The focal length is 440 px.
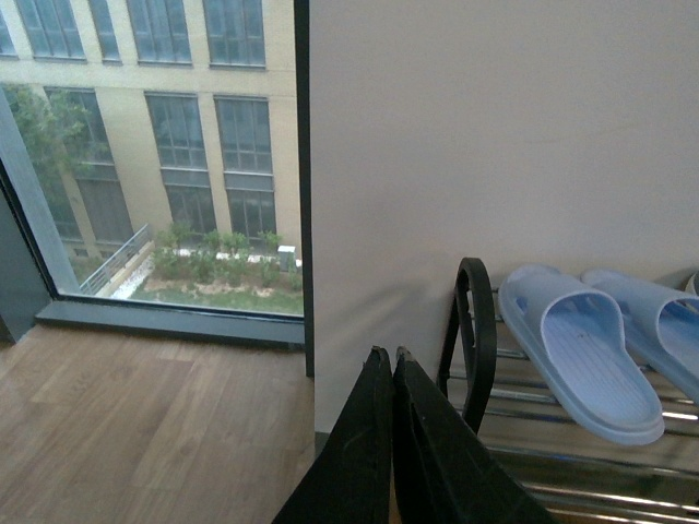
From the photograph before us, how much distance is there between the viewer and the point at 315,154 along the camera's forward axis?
50.2 cm

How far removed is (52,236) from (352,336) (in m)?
0.927

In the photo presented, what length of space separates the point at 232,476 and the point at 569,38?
86.3 cm

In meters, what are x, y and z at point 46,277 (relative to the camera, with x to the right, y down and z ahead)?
(-0.825, 0.026, 1.178)

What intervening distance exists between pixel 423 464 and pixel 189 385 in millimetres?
1051

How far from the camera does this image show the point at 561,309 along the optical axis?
1.578ft

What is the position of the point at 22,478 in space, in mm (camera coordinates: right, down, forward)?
(-616, 397, 816)

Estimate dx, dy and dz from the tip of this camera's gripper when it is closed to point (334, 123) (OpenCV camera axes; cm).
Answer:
(-2.5, -18.2, 38.2)

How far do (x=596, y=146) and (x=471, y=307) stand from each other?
0.228 metres

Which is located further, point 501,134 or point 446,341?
point 446,341

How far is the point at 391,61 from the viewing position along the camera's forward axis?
44.8 centimetres

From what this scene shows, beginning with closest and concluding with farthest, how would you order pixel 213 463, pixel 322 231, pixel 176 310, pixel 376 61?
1. pixel 376 61
2. pixel 322 231
3. pixel 213 463
4. pixel 176 310

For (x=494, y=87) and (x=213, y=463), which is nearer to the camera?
(x=494, y=87)

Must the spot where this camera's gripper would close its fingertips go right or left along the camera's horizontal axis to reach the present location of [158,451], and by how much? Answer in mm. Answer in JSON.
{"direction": "left", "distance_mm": 391}

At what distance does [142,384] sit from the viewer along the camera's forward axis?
1015mm

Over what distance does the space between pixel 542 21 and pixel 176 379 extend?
3.256ft

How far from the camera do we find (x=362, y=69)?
452 millimetres

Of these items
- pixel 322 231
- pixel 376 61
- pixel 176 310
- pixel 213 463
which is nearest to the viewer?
pixel 376 61

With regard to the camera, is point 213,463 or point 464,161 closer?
point 464,161

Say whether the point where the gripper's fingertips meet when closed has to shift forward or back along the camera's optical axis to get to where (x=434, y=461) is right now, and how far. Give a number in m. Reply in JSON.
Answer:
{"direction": "back", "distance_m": 0.036}

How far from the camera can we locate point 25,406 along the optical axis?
3.142 ft

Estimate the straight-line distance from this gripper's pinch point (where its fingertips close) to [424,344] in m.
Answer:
0.558

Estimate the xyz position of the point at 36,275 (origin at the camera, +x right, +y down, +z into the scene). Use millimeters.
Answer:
(-835, 20, 1153)

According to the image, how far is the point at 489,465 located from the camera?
0.065 meters

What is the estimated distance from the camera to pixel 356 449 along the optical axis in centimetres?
6.6

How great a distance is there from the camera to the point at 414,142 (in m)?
0.494
